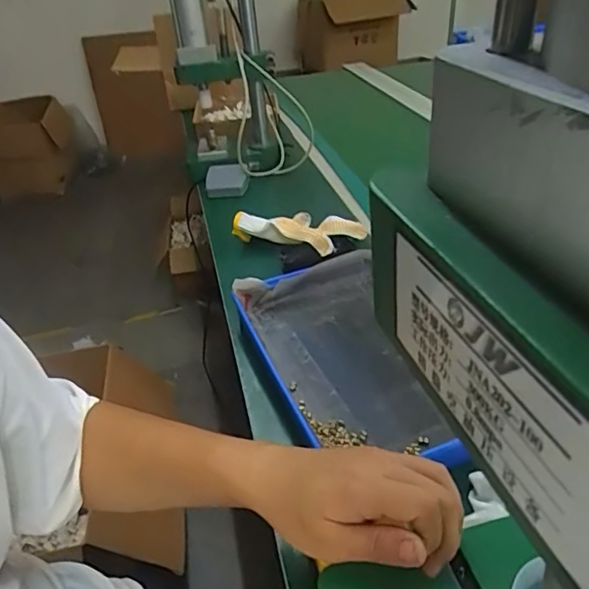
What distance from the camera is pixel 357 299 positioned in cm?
69.7

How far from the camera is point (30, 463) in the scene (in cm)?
37.0

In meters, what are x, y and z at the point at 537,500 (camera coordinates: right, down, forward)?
(0.045, 0.038, 0.096)

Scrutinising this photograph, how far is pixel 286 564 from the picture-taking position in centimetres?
41.3

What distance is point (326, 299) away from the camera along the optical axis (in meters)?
0.68

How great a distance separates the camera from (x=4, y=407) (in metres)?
0.33

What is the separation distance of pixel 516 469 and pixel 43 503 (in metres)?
0.40

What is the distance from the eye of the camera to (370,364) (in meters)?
0.59

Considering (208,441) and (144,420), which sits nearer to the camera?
(208,441)

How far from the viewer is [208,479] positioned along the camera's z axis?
38.4 centimetres

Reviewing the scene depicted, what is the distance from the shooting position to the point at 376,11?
2.42m

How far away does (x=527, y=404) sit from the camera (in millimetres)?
92

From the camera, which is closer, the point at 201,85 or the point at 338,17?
the point at 201,85

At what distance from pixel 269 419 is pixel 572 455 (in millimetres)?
487

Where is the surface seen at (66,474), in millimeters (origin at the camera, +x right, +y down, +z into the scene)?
(-182, 144, 420)

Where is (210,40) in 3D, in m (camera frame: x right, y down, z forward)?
(-0.154, -0.468, 0.968)

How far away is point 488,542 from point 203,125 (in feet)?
3.35

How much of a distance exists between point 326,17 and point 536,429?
2792 mm

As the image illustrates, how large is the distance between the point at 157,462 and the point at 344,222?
0.49 metres

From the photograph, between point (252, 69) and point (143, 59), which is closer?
point (252, 69)

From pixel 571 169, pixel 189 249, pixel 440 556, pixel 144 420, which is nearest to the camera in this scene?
pixel 571 169

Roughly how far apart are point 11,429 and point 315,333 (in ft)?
1.19

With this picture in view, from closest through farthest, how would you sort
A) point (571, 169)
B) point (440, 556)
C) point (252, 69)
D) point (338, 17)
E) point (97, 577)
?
point (571, 169)
point (440, 556)
point (97, 577)
point (252, 69)
point (338, 17)
